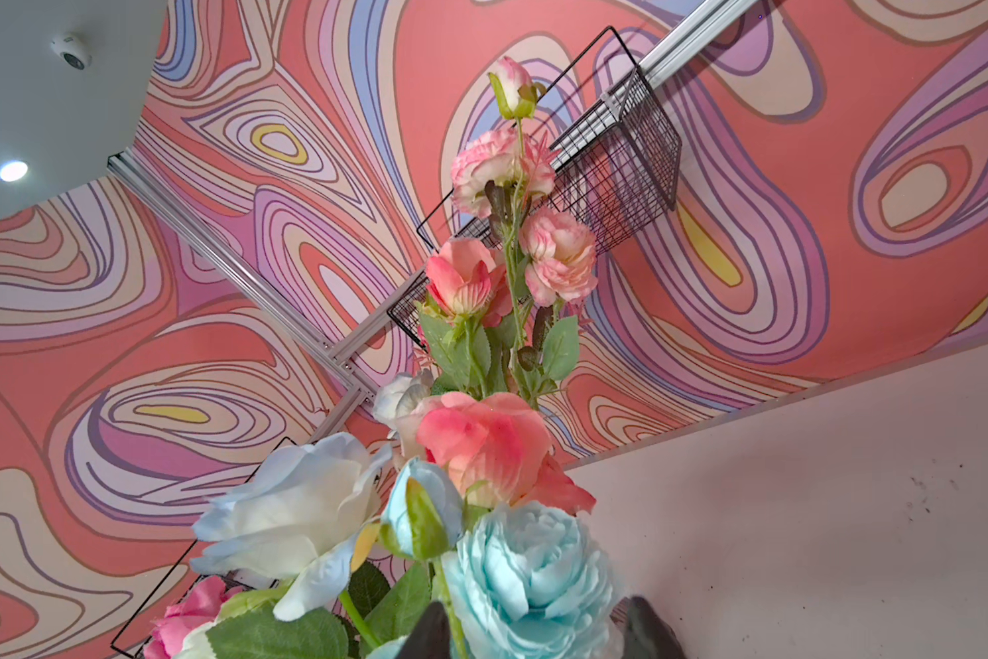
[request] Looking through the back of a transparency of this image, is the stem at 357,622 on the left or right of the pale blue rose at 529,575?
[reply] right
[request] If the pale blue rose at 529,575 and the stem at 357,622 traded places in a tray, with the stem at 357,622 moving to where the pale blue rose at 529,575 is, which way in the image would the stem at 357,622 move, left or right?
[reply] right
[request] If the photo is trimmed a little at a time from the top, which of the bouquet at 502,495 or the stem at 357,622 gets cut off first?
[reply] the bouquet
